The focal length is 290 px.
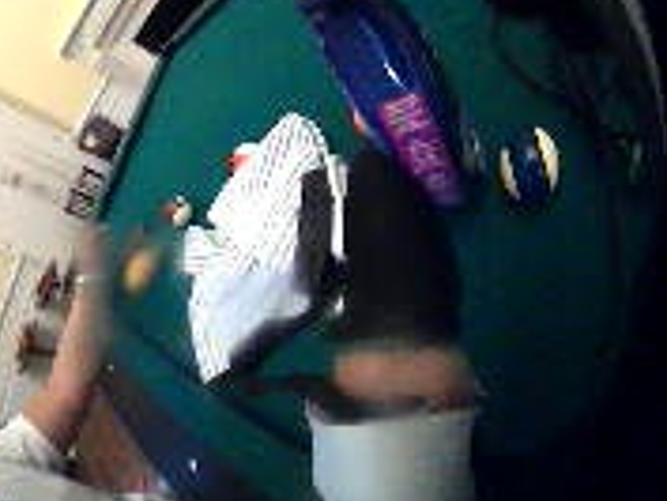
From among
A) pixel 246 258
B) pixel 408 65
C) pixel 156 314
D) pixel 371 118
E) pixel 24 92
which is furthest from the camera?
pixel 24 92

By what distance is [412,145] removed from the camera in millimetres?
179

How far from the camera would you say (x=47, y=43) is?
125.7 cm

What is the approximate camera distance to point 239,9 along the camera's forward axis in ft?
2.402

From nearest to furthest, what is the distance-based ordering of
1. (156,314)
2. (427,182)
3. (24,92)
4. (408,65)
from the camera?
(408,65) → (427,182) → (156,314) → (24,92)

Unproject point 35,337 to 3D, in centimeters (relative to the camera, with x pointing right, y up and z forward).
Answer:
(-220.7, -95.5, 156.1)

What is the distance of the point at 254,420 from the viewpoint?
29.2 centimetres

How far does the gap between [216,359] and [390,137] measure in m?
0.299

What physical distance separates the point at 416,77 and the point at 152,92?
1.272 metres

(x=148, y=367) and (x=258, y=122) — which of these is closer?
(x=148, y=367)

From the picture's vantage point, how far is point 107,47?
5.657 feet

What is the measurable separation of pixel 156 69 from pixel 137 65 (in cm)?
180.5

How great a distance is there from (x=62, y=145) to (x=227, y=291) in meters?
3.098

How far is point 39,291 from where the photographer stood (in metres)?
1.546

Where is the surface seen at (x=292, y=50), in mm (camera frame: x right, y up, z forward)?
(-45, 380, 498)

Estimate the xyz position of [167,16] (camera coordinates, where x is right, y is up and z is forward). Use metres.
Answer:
(-1.379, 2.311, 1.936)

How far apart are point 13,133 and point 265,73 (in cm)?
303.0

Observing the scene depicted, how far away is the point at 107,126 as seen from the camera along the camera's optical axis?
6.371ft

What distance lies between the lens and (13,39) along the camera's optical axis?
97.5 cm

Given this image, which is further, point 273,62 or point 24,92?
point 24,92

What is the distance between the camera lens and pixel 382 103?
6.21 inches

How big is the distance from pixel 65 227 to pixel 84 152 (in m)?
0.820

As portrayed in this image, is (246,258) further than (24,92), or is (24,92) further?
(24,92)
